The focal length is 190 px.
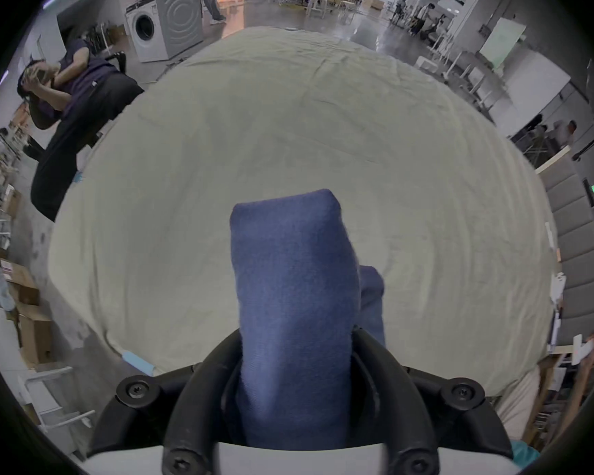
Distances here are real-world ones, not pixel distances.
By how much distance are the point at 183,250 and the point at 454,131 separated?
2.467 ft

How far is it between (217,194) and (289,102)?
0.834ft

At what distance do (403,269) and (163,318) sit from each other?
349 mm

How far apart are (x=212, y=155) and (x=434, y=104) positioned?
28.01 inches

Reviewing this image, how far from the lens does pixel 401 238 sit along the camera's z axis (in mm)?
276

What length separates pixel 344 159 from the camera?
0.31 m

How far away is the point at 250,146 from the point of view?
296 millimetres

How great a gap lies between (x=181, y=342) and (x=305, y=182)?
28.8 centimetres

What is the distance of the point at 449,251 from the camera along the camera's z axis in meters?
0.28

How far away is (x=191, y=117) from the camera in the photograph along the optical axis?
12.12 inches

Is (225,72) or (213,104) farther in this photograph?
(225,72)

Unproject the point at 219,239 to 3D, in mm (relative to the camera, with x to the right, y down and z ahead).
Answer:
(-104, 4, 247)

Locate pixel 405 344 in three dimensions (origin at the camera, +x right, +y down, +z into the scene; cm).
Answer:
(15.9, 15.9, 22.9)

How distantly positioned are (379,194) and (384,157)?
0.09 metres

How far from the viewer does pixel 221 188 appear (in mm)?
268

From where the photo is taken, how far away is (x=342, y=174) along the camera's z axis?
0.30 m

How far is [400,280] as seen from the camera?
257 mm

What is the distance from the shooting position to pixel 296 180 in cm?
28.5

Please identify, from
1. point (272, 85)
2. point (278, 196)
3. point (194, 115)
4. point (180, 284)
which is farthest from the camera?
point (272, 85)

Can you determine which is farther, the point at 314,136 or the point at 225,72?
the point at 225,72

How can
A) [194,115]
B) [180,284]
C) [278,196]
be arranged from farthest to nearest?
[194,115] → [278,196] → [180,284]

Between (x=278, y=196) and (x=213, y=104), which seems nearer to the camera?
(x=278, y=196)

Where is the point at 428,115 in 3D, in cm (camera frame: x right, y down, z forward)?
(39.0, -35.8, 41.0)
